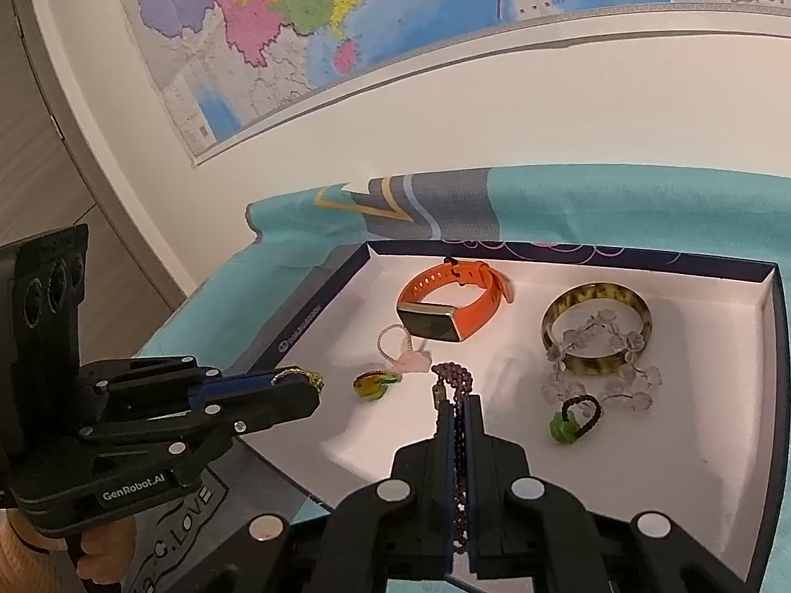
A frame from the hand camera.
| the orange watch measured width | 0.068 meters |
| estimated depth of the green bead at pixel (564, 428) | 0.170 meters |
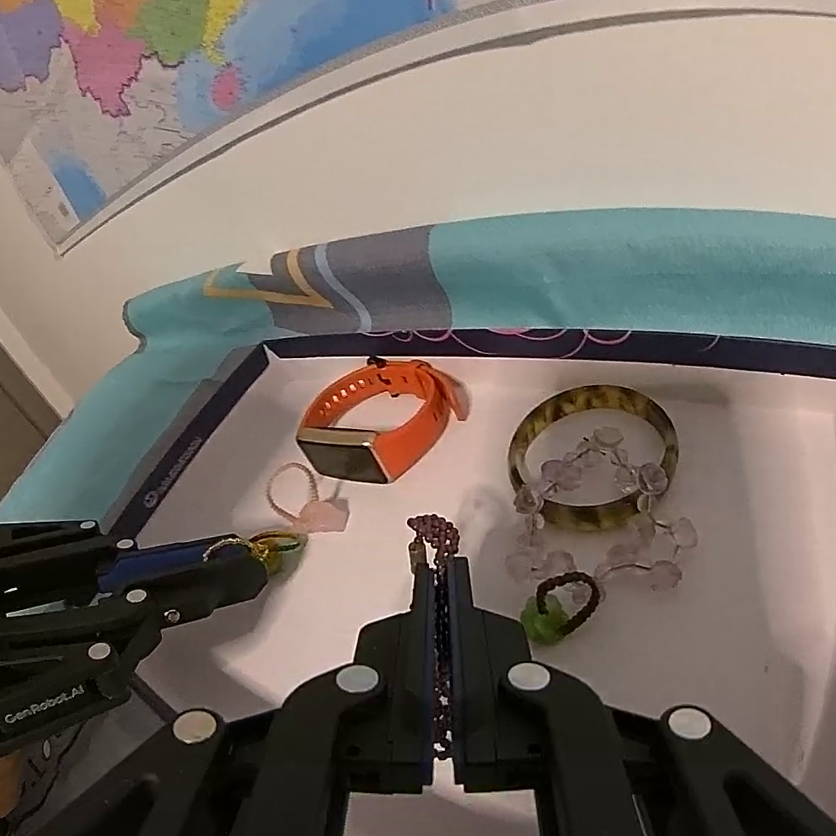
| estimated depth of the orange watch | 0.206 meters |
